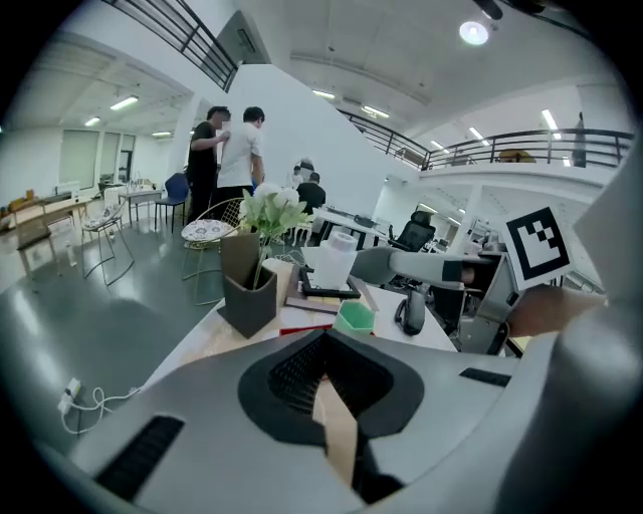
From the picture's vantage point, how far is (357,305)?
0.777ft

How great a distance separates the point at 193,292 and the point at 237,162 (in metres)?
1.161

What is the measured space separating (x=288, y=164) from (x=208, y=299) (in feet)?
8.570

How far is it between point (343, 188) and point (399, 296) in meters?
2.852

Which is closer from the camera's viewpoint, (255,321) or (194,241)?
(255,321)

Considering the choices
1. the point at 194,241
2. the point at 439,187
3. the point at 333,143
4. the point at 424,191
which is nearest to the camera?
the point at 194,241

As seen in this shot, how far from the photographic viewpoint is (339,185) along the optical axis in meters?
2.880

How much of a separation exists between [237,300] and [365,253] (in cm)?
67.7

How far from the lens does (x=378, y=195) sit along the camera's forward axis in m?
3.093

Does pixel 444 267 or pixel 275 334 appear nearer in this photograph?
pixel 444 267

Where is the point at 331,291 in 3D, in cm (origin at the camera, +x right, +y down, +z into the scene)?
(2.0, 8.6, 36.0)

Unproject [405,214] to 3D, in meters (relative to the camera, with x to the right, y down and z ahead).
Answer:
(2.747, -1.392, 4.591)

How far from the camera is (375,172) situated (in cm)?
291.2

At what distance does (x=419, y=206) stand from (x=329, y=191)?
3509 millimetres

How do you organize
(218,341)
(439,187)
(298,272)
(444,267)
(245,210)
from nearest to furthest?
(444,267)
(218,341)
(245,210)
(298,272)
(439,187)

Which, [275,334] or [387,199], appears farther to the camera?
[387,199]

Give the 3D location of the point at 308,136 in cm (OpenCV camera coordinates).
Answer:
(-26.1, -227.4, 242.0)

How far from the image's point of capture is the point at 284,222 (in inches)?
11.70

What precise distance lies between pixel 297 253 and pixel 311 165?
1.783m

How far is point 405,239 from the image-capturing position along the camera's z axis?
1.636 meters

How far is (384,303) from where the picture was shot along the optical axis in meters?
0.447

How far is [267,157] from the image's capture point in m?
2.434

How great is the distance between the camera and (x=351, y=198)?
118.64 inches
